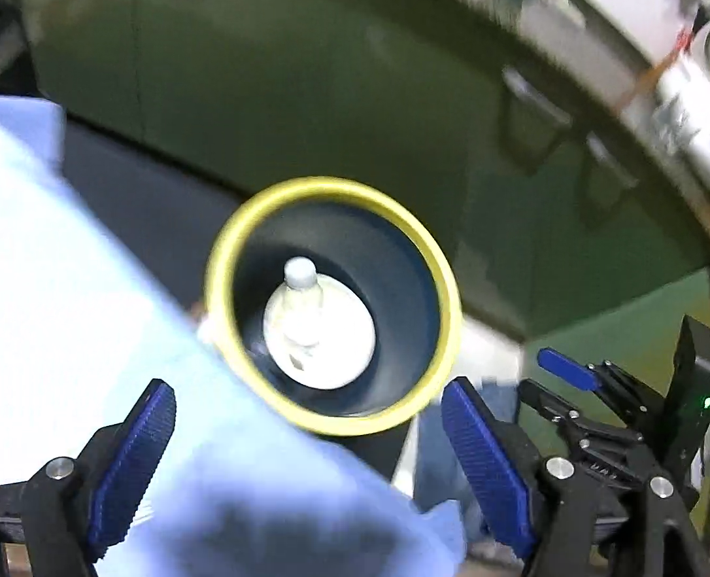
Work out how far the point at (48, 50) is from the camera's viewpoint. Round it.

66 cm

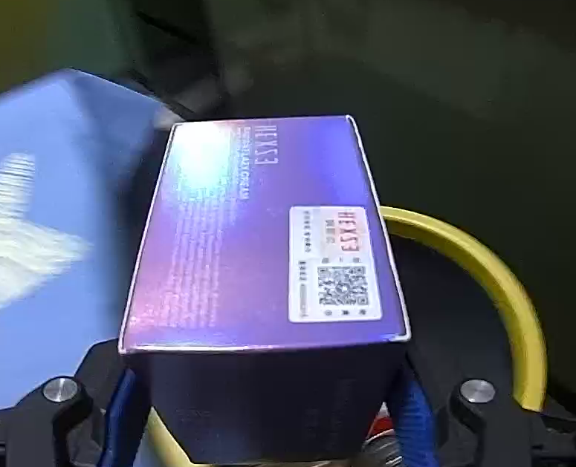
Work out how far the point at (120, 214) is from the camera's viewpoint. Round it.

32 cm

